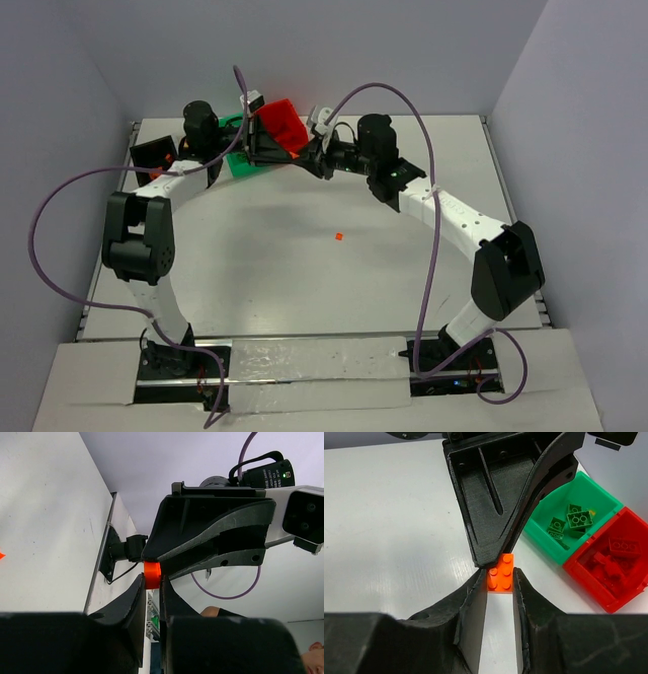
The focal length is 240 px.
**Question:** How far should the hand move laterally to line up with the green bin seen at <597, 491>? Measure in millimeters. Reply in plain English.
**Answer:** Close to 191 mm right.

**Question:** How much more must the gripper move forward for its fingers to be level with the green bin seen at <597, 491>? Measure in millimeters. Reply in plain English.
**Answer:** Estimated 321 mm.

